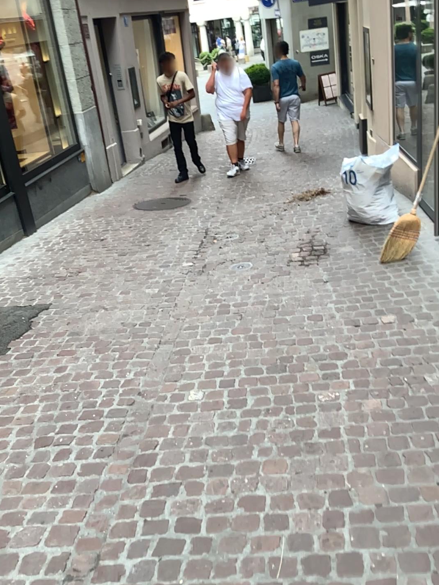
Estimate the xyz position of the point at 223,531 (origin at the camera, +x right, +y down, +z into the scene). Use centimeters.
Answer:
(2, 83, 230)

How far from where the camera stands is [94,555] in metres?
2.28

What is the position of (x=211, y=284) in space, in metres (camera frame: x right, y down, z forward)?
(-0.06, -0.06, 4.82)

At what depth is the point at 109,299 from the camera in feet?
15.6

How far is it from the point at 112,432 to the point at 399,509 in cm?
136

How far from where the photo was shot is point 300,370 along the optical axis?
3.38 meters

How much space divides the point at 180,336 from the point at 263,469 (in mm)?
1507

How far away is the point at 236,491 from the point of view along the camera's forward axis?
2.51 meters

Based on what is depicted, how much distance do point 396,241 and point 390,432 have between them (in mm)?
2320

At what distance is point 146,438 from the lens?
2967 millimetres

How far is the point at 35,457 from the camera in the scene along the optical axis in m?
2.92

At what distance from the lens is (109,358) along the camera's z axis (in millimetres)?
3830

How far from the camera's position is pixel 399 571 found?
2025mm

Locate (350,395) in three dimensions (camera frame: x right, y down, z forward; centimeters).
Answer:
(62, 48, 308)

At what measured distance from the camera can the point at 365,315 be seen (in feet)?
13.0
